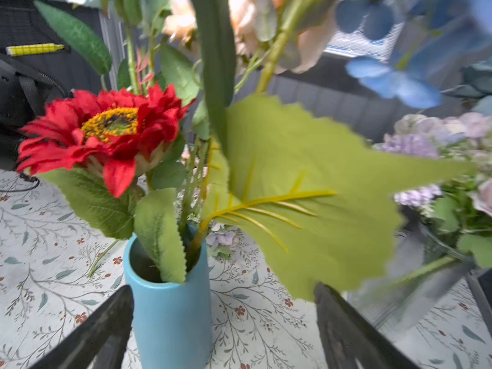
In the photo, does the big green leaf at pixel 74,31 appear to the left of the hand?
yep
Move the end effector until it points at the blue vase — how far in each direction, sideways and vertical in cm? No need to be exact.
5 cm to the left; 9 cm down
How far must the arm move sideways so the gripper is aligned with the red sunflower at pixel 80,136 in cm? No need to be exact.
9 cm to the left
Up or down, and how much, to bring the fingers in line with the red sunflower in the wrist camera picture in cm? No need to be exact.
5 cm up
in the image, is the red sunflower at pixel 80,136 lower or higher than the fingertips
higher
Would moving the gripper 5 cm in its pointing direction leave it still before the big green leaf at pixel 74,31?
yep
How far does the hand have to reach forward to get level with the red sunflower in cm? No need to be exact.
6 cm
